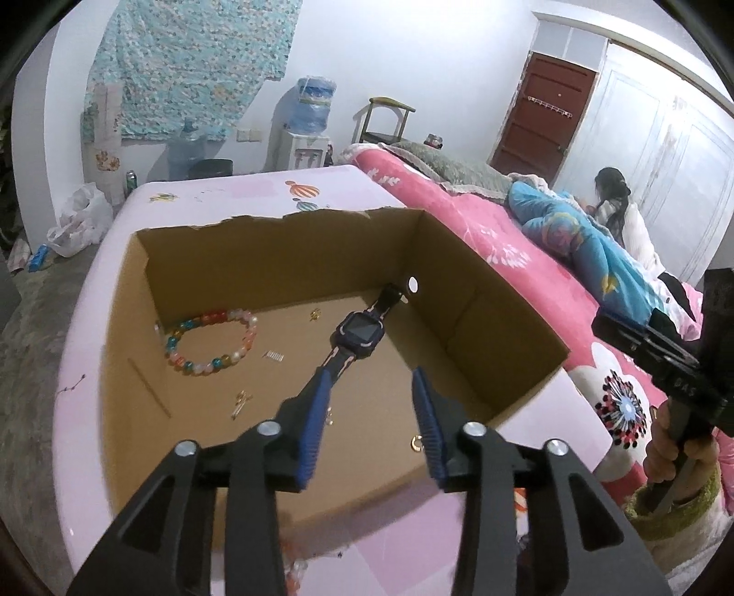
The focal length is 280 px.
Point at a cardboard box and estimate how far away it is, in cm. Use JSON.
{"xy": [480, 342], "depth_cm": 26.4}
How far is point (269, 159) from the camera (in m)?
1.689
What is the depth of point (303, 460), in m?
0.067
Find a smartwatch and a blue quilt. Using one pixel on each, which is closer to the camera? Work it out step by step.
Smartwatch: pixel (360, 332), depth ≈ 28.0 cm
Blue quilt: pixel (556, 226), depth ≈ 53.8 cm
Depths: 28.0 < 53.8
Closer: smartwatch
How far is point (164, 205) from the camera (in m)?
0.390
